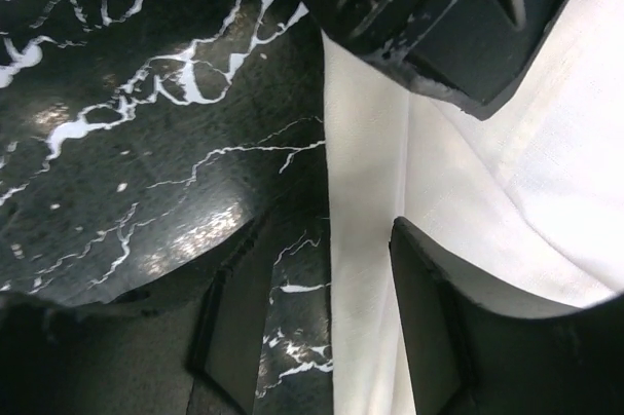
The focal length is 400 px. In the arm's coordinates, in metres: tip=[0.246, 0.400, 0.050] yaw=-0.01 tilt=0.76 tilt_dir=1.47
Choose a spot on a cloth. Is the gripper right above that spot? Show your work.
Cloth: at (540, 191)
Spot straight below the gripper: (325, 213)
Gap right in the image ≈ 0.101 m
Gap up in the image ≈ 0.005 m
Image right, in the arm's axes = (cos(yaw), sin(yaw)) = (cos(-0.01), sin(-0.01)) = (1.000, -0.010)
Image up, in the arm's axes = (-sin(yaw), cos(yaw)) = (0.010, 1.000)
Move = gap right * image right + gap up * image up = 0.101 * (1.000, -0.010) + 0.005 * (0.010, 1.000) = (0.101, 0.004) m
Target = tip + move = (0.246, 0.400) + (0.101, 0.004) = (0.347, 0.404) m
Length of the move = sqrt(0.101^2 + 0.004^2) = 0.101 m
Lined up (within 0.02 m)? 0.101 >= 0.02, so no
